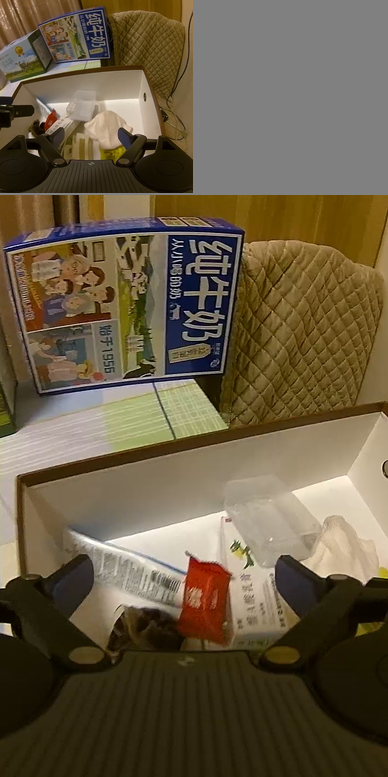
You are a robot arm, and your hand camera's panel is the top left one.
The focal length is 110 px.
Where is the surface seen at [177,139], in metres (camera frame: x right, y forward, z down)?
(0.459, 0.467, 0.232)

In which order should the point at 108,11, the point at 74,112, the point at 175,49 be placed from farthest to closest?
the point at 175,49
the point at 108,11
the point at 74,112

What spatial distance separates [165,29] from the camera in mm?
377

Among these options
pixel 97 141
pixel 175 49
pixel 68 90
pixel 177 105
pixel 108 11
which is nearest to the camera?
pixel 97 141

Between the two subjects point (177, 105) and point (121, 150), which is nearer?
point (121, 150)

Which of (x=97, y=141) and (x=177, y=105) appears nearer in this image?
(x=97, y=141)

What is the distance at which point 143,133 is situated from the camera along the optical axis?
24.1 cm

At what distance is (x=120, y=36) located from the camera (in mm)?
420

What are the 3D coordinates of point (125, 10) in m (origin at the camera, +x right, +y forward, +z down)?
(0.133, 0.370, -0.382)

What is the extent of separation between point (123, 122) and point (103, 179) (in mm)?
220

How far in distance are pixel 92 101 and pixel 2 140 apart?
0.27m

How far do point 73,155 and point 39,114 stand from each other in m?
0.20

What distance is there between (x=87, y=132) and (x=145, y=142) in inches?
7.55

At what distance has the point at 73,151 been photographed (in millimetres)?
207

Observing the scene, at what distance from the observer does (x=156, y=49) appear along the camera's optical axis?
45.7 centimetres

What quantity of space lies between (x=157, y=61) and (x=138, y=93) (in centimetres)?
34.0

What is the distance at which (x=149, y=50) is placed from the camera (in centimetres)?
46.3

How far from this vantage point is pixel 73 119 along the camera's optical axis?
9.78 inches

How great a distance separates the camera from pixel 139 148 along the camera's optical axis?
0.229 ft

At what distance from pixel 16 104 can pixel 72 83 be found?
6.88 inches

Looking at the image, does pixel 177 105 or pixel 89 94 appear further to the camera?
pixel 177 105

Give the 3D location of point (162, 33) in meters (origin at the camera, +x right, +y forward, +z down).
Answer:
(0.313, 0.398, -0.300)

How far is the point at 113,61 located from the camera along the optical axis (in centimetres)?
50.6
